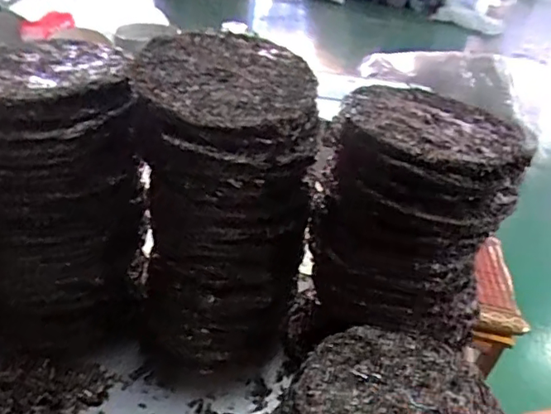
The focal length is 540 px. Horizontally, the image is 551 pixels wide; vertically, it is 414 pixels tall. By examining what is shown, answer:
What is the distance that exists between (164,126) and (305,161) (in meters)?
0.155

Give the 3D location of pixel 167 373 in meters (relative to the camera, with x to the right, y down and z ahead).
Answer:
(-0.149, 0.229, 0.741)

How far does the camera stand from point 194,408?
68.8 cm

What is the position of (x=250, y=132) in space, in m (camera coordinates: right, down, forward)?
(-0.025, -0.074, 0.535)

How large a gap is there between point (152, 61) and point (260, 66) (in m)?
0.120

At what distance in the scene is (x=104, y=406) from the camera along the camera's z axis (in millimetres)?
676

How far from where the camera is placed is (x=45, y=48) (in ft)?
2.190

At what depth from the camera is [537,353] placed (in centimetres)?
200.2

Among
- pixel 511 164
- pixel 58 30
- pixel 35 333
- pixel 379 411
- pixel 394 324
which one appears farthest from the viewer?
pixel 58 30

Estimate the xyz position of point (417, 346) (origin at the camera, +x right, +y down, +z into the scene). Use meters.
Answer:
(0.159, 0.156, 0.601)

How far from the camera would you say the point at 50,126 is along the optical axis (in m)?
0.573

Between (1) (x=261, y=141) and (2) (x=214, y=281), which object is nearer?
(1) (x=261, y=141)

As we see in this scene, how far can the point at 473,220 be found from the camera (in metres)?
0.561

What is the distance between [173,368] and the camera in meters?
0.738

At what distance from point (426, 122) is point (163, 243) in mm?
352

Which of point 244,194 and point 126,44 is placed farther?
point 126,44

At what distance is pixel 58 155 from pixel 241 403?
38.5 centimetres

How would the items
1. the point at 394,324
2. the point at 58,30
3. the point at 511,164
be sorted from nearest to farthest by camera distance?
the point at 511,164 < the point at 394,324 < the point at 58,30

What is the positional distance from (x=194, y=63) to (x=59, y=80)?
0.476ft

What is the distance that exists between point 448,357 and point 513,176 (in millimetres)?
208

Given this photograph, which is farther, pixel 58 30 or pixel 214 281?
pixel 58 30

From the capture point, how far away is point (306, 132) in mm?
586

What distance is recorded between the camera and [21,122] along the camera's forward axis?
55.2 cm
